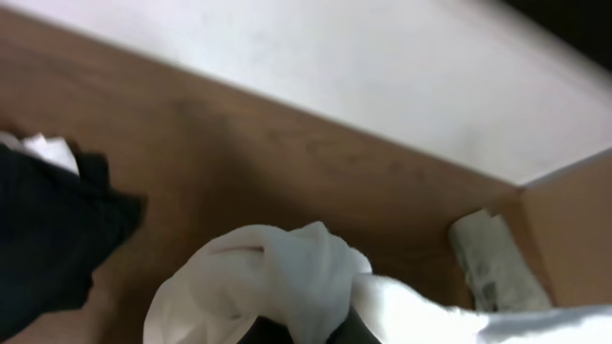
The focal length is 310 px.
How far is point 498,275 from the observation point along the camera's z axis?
78.4cm

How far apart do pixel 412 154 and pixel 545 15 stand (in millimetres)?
416

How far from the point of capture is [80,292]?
1.267 feet

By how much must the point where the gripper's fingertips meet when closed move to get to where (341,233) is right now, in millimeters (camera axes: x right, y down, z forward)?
(70, 93, 548)

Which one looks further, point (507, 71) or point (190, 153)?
point (507, 71)

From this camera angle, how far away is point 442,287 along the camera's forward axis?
0.081 meters

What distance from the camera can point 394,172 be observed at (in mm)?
798

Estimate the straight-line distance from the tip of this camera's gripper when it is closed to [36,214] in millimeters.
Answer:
407

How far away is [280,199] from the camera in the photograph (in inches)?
24.18

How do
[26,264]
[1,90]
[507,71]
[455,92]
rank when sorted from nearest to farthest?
[26,264] → [1,90] → [507,71] → [455,92]

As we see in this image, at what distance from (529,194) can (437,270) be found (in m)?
0.529

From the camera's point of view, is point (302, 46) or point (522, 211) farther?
point (522, 211)

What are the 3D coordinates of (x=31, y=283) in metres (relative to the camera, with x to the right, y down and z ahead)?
(-0.297, 0.119, 0.329)

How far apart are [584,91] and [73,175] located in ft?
3.227

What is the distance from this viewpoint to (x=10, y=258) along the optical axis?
12.85 inches

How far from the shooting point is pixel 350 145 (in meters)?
0.768

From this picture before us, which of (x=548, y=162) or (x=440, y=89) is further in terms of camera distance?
(x=548, y=162)

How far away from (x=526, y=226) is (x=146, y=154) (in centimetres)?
106.6

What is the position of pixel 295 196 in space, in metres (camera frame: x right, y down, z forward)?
(-0.027, 0.048, 0.631)

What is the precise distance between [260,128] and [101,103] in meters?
0.290

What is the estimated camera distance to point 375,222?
0.698 meters

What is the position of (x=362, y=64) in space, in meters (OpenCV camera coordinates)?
(0.111, -0.220, 0.632)

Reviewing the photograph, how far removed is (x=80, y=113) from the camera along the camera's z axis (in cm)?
51.6

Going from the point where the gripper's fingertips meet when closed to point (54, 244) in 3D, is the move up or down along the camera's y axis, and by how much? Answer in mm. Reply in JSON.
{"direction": "down", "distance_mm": 48}

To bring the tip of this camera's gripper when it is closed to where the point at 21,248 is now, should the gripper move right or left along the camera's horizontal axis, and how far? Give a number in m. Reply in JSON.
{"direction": "left", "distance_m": 0.311}

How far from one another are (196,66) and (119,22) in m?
0.150

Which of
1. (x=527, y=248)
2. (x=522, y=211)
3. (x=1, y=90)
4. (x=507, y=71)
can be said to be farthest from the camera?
(x=522, y=211)
